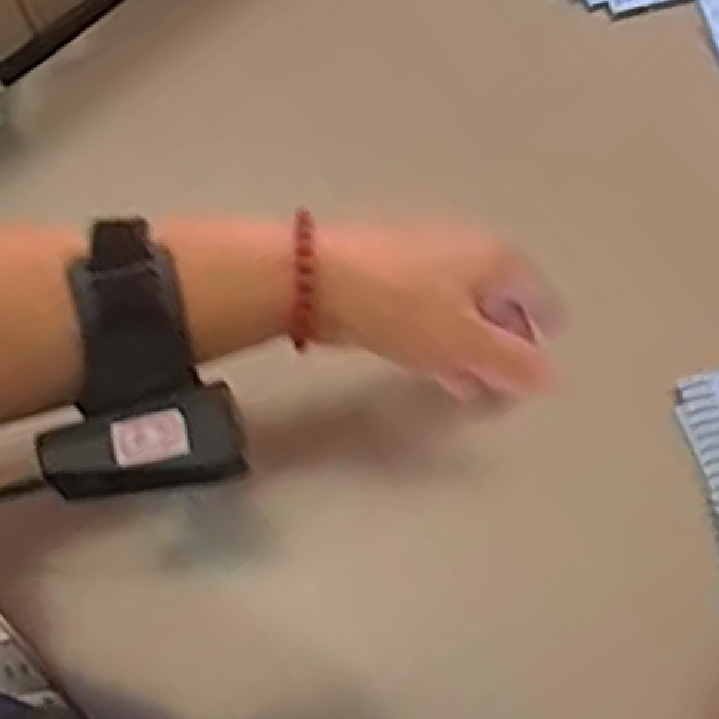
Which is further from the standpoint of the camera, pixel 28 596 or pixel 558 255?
pixel 558 255

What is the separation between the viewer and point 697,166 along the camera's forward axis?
3.071 feet

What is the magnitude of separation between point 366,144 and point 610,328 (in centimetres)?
26.9

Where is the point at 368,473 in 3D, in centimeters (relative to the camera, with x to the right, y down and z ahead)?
(0.6, 6.7, 69.5)

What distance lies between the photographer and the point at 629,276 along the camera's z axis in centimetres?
98.2

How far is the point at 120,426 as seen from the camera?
40.9 cm

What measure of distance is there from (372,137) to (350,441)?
34.6 cm

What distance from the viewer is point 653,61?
89.8 cm

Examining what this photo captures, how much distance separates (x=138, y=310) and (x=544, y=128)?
596mm

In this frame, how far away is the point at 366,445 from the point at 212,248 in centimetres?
28.5

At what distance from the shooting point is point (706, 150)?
926 mm

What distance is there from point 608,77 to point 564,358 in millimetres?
253

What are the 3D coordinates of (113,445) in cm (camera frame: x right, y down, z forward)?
(-8.5, 2.9, 40.9)

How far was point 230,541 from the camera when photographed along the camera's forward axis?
71.5 cm

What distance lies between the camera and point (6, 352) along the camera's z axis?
0.405 m

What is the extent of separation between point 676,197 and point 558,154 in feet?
0.357

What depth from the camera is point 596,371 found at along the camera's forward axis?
3.328ft

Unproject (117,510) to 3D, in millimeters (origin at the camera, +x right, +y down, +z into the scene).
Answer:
(-142, 87, 695)

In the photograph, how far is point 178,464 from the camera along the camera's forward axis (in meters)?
0.410
